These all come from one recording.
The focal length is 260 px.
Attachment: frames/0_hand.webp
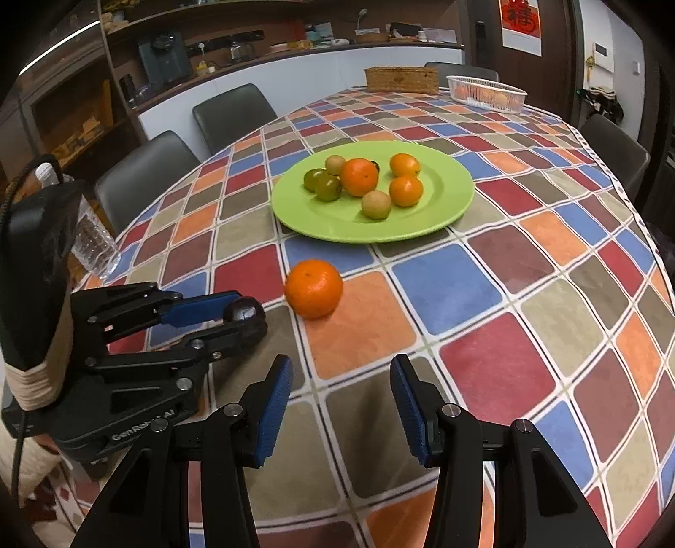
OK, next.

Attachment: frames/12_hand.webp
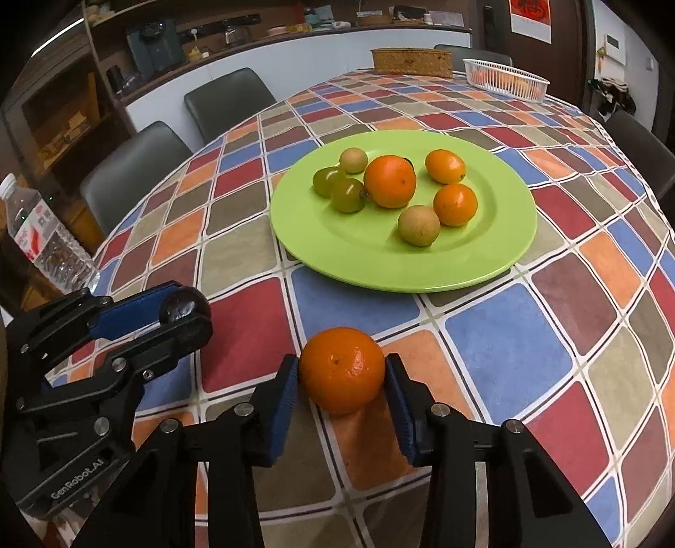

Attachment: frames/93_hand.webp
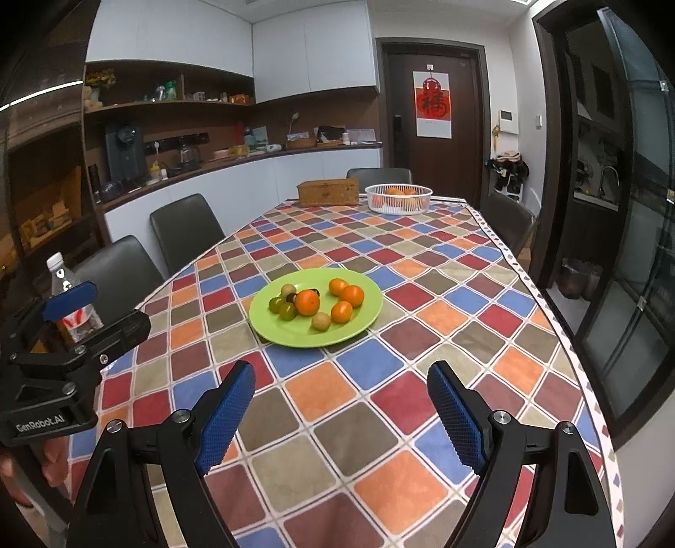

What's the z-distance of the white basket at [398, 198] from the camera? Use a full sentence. The range from the camera to the white basket at [398, 198] is 82.8 cm.
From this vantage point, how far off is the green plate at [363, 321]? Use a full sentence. From the look of it, the green plate at [363, 321] is 37.5 cm from the camera.
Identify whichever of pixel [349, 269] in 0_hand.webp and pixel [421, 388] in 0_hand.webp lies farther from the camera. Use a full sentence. Comparing how far pixel [349, 269] in 0_hand.webp and pixel [421, 388] in 0_hand.webp are from the camera, the farther is pixel [349, 269] in 0_hand.webp.
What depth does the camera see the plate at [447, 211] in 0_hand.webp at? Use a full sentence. Seen from the camera, the plate at [447, 211] in 0_hand.webp lies at a depth of 20.7 cm.
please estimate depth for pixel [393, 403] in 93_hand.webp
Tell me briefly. The camera is separated from pixel [393, 403] in 93_hand.webp by 27.2 cm.
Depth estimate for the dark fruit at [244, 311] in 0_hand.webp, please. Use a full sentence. The dark fruit at [244, 311] in 0_hand.webp sits 15.2 cm from the camera.
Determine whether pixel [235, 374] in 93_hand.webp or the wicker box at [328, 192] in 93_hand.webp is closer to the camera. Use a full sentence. Out of pixel [235, 374] in 93_hand.webp and the wicker box at [328, 192] in 93_hand.webp, closest to the camera is pixel [235, 374] in 93_hand.webp.
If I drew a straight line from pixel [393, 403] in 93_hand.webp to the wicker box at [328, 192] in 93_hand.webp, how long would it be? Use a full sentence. Measured in 3D, the distance from pixel [393, 403] in 93_hand.webp to the wicker box at [328, 192] in 93_hand.webp is 92.8 cm.
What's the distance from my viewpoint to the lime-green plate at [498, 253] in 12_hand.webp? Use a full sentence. From the lens, the lime-green plate at [498, 253] in 12_hand.webp is about 13.8 cm away.
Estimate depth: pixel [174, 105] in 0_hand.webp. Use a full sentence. The distance between the lens and pixel [174, 105] in 0_hand.webp is 67.5 cm.
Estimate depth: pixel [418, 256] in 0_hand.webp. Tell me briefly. From the lens, pixel [418, 256] in 0_hand.webp is about 20.4 cm away.
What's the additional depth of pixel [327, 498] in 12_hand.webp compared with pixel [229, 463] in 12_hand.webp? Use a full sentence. The offset in depth of pixel [327, 498] in 12_hand.webp relative to pixel [229, 463] in 12_hand.webp is 4.3 cm.
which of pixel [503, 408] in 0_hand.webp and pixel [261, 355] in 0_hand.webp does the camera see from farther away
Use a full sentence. Of pixel [503, 408] in 0_hand.webp and pixel [261, 355] in 0_hand.webp, the camera is farther from pixel [261, 355] in 0_hand.webp.
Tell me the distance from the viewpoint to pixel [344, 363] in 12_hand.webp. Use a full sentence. The estimated depth of pixel [344, 363] in 12_hand.webp from the camera is 10.4 cm.
